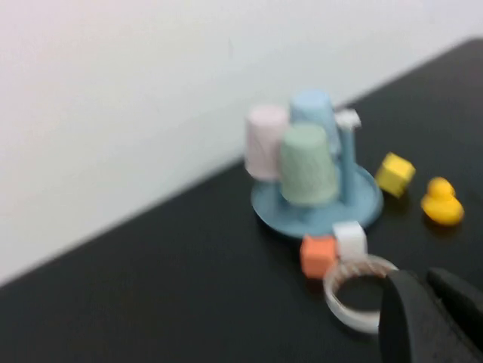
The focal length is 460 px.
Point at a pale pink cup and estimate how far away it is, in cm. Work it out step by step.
Location: (267, 120)
Edge pixels: (266, 181), (267, 104)
Apparent span = √((267 - 266)² + (181 - 104)²) = 77 px
True span ≈ 11.3 cm
Distance from the camera = focal length × true span / apparent span = 460 × 11.3 / 77 = 67.5 cm
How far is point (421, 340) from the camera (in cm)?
8.2
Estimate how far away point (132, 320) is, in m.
0.562
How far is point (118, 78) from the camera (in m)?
0.647
